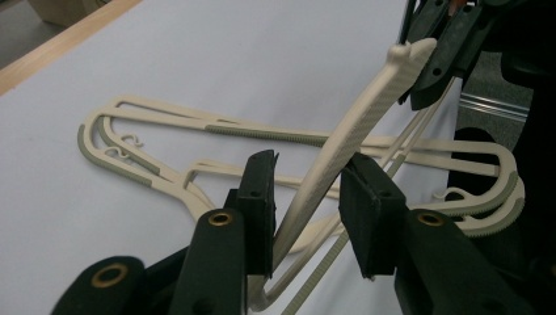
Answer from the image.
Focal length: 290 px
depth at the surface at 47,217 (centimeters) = 24.4
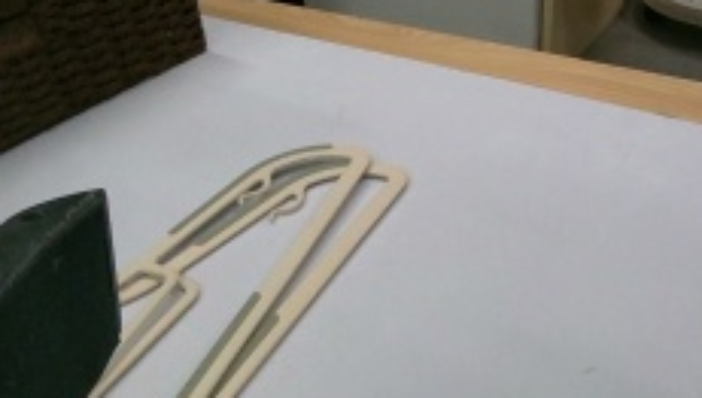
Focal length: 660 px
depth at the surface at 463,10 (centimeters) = 163.9
